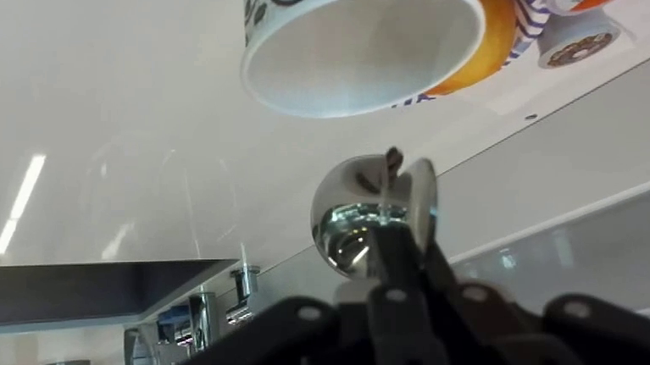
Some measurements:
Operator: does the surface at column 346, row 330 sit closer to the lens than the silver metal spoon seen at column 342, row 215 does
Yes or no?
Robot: Yes
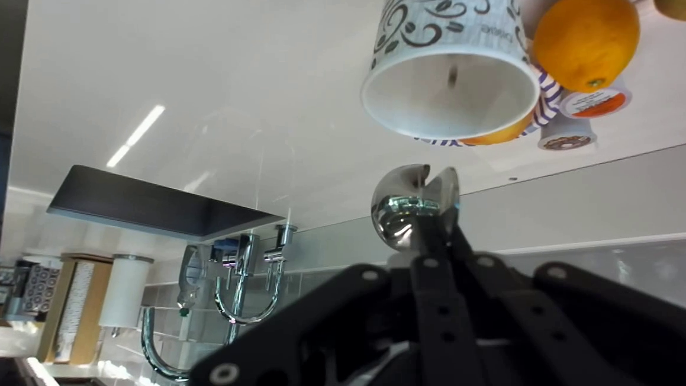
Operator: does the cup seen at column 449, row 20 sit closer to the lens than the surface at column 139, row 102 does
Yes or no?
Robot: Yes
